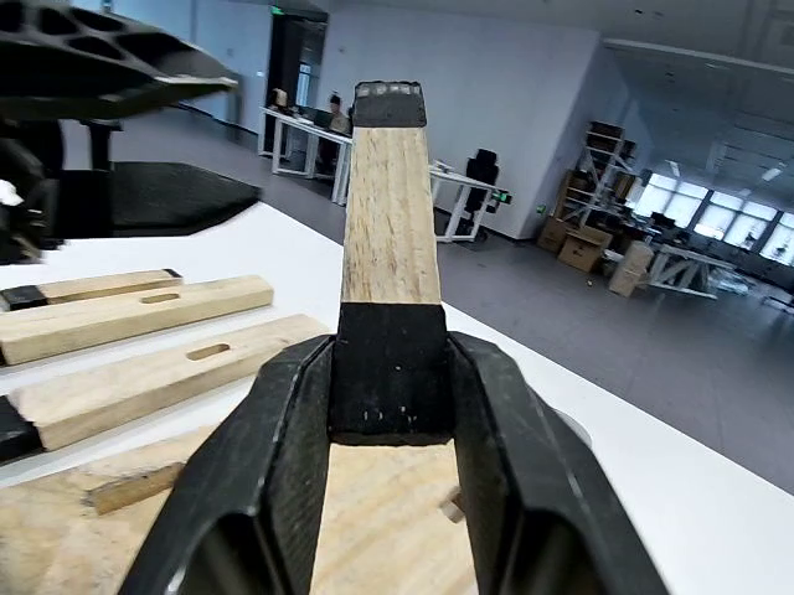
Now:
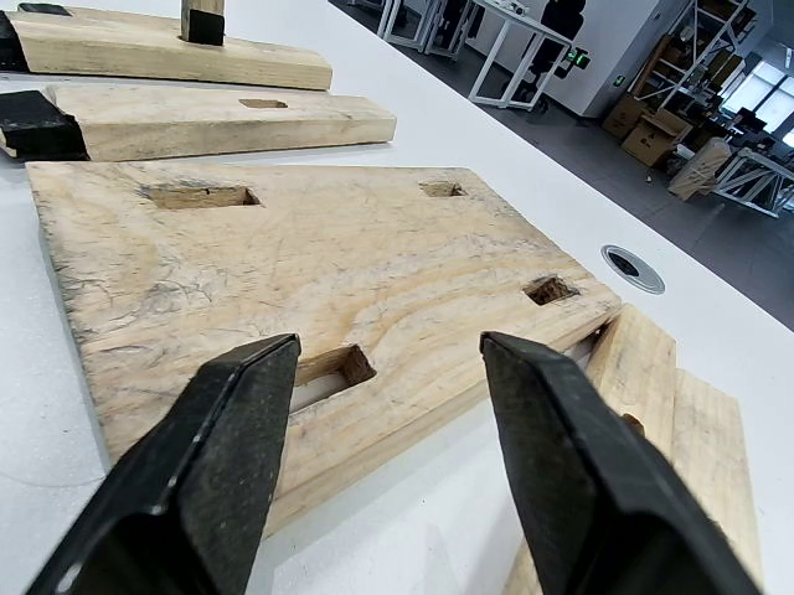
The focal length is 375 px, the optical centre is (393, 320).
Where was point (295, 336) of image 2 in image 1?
out of view
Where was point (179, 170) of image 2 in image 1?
[121, 462]
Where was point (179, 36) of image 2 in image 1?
[142, 300]
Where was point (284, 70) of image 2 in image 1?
[234, 302]
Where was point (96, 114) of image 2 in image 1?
[54, 413]
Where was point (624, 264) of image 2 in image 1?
hidden
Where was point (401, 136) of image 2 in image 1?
hidden
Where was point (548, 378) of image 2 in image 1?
on the gripper
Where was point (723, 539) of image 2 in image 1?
on the gripper
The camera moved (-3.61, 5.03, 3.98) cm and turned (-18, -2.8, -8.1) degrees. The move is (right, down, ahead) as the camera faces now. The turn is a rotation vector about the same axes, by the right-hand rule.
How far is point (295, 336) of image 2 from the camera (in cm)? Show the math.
In image 1: out of view, so can't triangulate
Depth by eye ≈ 10.1 cm
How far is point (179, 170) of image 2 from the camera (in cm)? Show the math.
In image 1: (121, 462)
Lens distortion: small
With the camera's turn undone = (121, 462) rotated by (18, 2.8, 8.1) degrees = (152, 301)
Disparity in y = 301 − 170 = 131 px
Pixels from centre = 301 − 320 = -19 px
Depth = (focal length × move down − pixels from centre × move ahead) / disparity = (375 × 5.03 − (-19) × 3.98) / 131 = (1886.25 − (-75.62)) / 131 = 1961.87 / 131 = 15.0 cm
